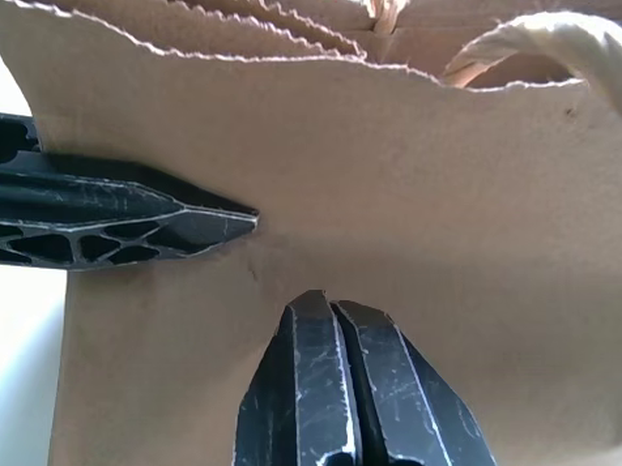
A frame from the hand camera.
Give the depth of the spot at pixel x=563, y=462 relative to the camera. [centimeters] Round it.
16 centimeters.
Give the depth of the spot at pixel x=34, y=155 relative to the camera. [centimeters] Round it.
10 centimeters.
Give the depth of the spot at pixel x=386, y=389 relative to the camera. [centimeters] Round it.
6 centimeters.
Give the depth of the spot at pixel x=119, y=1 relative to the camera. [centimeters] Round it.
8 centimeters.
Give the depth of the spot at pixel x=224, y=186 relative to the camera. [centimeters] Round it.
10 centimeters.
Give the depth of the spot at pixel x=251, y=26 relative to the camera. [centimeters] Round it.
9 centimeters.
